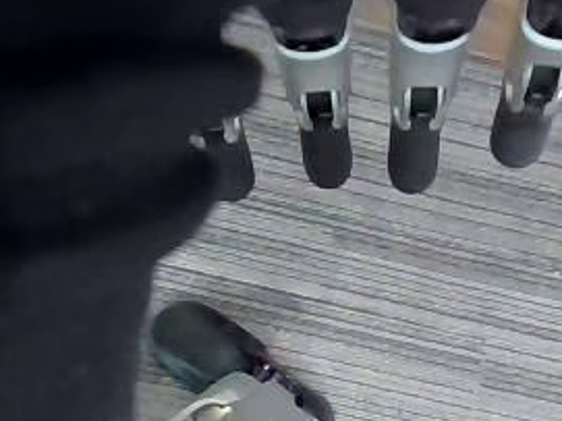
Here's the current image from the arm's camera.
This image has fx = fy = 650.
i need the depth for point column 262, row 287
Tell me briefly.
Roughly 0.613 meters from the viewpoint.
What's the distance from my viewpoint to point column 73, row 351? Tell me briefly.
0.076 meters from the camera.
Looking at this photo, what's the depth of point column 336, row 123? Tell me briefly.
0.167 meters, roughly.
